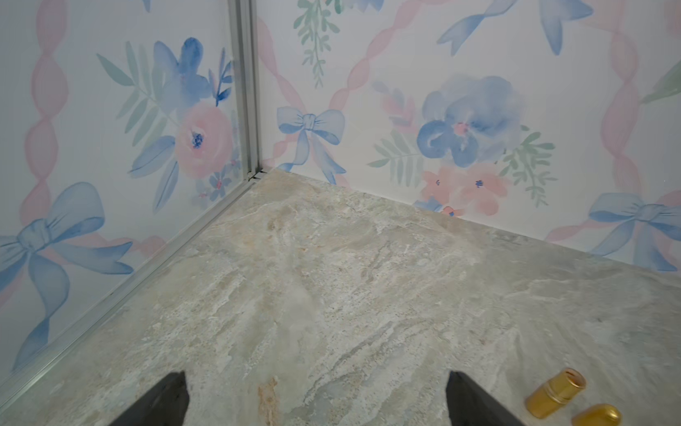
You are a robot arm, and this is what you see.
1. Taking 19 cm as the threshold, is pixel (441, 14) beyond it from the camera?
yes
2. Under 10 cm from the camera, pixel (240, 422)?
no
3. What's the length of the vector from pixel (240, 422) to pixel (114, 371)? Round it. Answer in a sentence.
A string stretched from pixel (240, 422) to pixel (114, 371) would measure 13 cm.
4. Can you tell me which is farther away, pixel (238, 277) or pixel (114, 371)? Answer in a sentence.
Of pixel (238, 277) and pixel (114, 371), the more remote from the camera is pixel (238, 277).
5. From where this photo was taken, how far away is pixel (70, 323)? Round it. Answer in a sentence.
Pixel (70, 323) is at a depth of 29 cm.
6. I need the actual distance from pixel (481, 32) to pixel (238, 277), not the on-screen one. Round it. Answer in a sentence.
The vector from pixel (481, 32) to pixel (238, 277) has a length of 46 cm.
